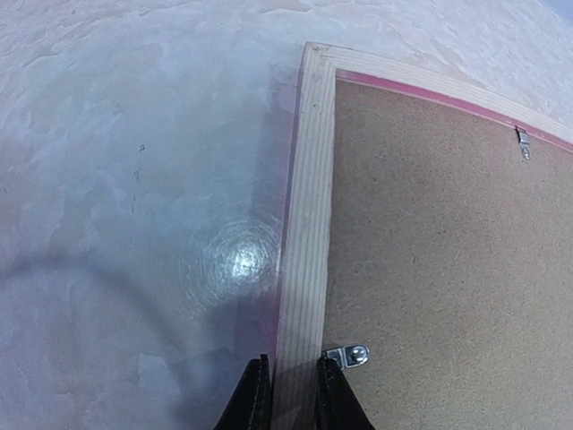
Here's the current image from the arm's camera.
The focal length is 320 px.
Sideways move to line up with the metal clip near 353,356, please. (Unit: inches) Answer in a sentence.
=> To be in line with the metal clip near 353,356, the fingertips should slide 0.9 in to the right.
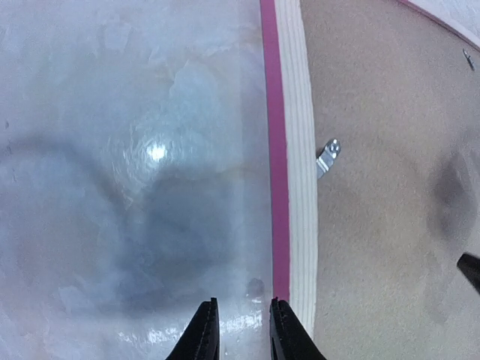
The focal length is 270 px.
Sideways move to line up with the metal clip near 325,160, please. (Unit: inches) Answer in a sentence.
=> To be in line with the metal clip near 325,160, the fingertips should slide 1.7 in to the right.
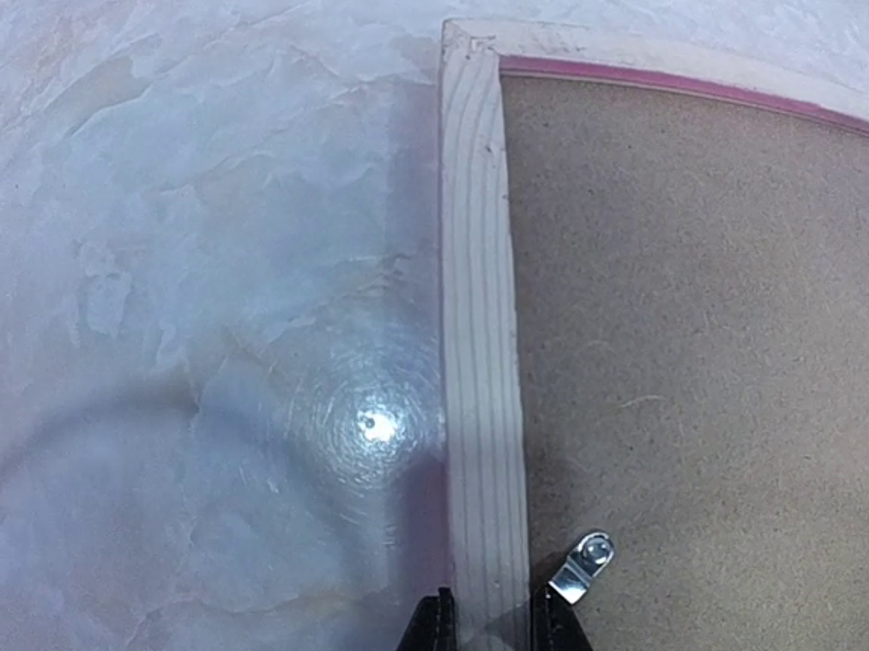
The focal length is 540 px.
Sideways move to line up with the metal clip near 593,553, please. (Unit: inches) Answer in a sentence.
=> To be in line with the metal clip near 593,553, the fingertips should slide 0.9 in to the right.
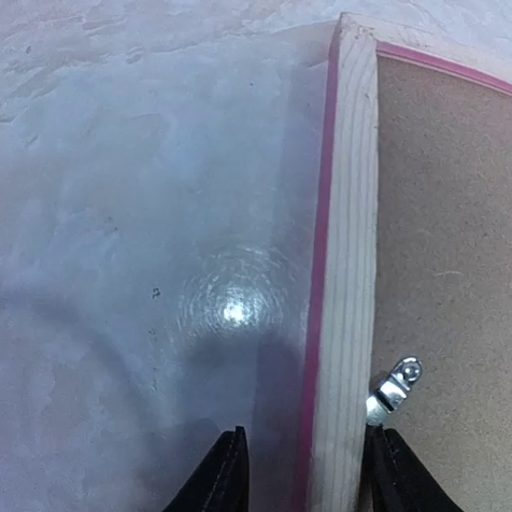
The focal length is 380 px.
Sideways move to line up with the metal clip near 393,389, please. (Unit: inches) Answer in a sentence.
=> To be in line with the metal clip near 393,389, the fingertips should slide 1.0 in to the right.
